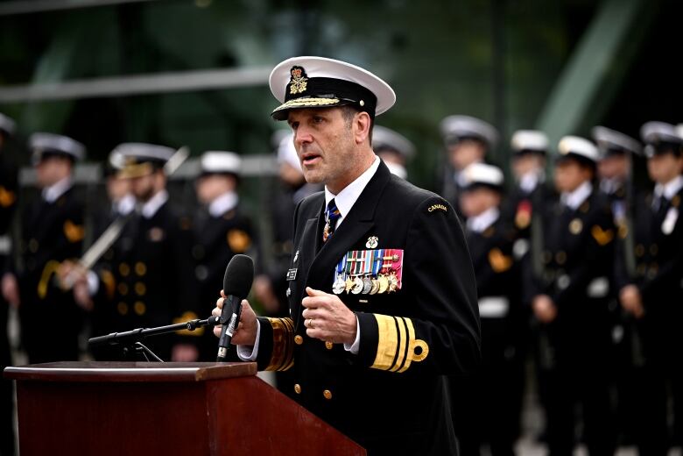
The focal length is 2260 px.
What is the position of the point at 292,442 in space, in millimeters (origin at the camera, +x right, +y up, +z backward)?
(-126, -555, -5848)

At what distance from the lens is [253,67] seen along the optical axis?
29016mm

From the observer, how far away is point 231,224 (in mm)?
19609

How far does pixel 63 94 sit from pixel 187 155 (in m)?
3.32

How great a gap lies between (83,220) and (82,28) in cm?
1285

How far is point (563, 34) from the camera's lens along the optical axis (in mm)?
24781

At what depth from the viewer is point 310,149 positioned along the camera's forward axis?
6887 millimetres

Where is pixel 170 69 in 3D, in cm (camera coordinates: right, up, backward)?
(-227, 210, -2997)

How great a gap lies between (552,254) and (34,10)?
51.9 ft

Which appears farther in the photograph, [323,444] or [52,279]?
[52,279]

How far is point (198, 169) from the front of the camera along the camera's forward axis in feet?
91.0

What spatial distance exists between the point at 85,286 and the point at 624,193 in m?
4.38

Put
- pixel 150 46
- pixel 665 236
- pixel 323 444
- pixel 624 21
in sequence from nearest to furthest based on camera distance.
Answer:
pixel 323 444 → pixel 665 236 → pixel 624 21 → pixel 150 46

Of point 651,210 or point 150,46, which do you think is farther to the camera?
point 150,46

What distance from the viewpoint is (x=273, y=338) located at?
703 cm

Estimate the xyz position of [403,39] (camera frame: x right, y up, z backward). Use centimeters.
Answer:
(73, 224, -2680)

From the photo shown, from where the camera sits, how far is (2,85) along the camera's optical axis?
31.8 metres

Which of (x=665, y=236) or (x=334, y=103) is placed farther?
(x=665, y=236)

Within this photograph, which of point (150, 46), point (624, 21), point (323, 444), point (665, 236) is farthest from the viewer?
point (150, 46)

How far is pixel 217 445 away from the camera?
5328 millimetres

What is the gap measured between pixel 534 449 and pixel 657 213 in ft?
11.9

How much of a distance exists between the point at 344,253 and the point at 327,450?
89cm

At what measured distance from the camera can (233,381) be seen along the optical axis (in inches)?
216
